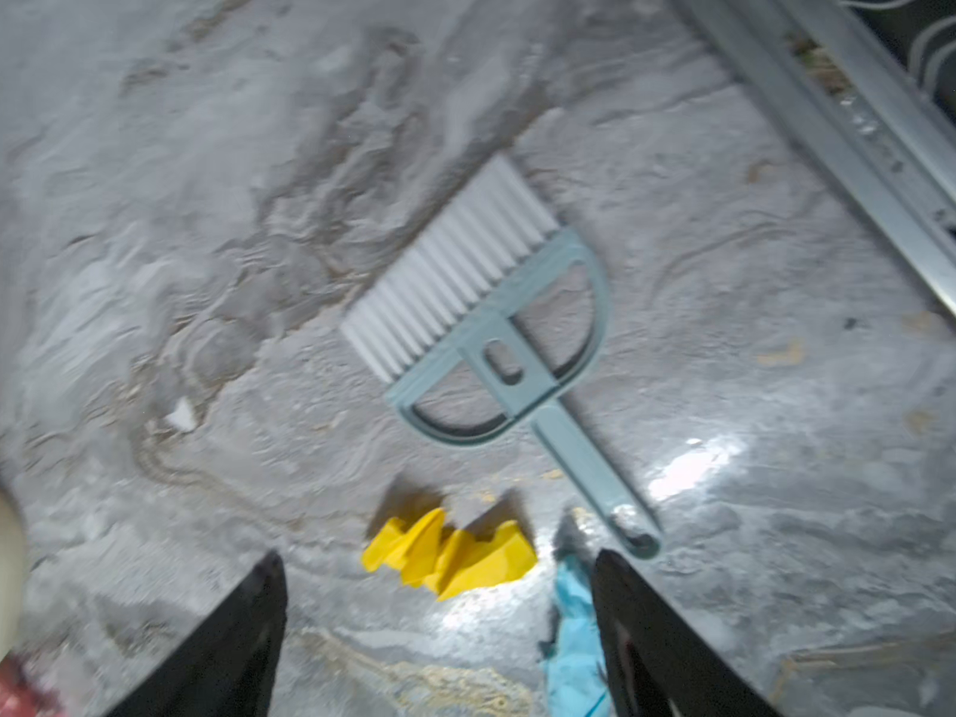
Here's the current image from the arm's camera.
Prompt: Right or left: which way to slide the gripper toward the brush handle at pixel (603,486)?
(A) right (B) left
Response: (A)

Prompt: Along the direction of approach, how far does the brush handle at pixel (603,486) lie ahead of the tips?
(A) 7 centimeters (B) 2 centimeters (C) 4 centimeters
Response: (A)

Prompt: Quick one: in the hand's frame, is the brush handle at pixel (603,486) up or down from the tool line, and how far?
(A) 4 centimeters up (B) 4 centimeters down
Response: (B)

